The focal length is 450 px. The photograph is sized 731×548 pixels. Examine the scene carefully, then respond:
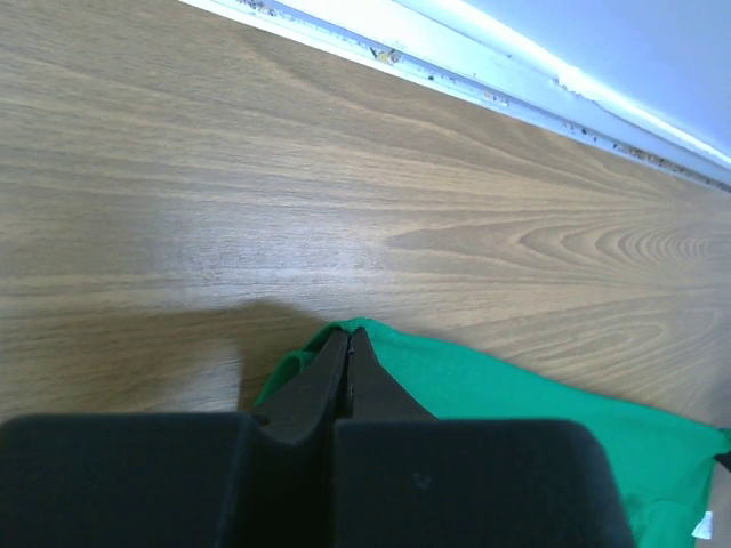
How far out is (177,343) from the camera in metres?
0.146

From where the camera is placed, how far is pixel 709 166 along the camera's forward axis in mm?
464

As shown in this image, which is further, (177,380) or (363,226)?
(363,226)

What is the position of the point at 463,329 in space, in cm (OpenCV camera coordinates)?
(4.9, 2.6, 23.3)

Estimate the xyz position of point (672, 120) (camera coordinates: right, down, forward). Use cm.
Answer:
(26.0, -13.7, 37.9)

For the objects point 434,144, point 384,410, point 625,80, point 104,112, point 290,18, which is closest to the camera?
point 384,410

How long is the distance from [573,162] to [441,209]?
0.417 feet

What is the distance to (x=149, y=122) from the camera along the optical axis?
13.5 centimetres

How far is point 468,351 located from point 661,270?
265mm

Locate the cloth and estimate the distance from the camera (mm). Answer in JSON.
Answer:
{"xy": [514, 395], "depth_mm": 260}

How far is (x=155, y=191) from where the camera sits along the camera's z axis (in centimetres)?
13.8

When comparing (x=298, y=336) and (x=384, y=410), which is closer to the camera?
(x=384, y=410)

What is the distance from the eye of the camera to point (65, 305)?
4.98 inches

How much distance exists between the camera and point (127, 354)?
0.137 meters

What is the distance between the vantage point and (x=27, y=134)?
0.118 meters

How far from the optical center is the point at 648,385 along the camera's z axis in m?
0.397

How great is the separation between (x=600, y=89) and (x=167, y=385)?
33.2 centimetres

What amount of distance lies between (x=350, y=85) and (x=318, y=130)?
0.025 m
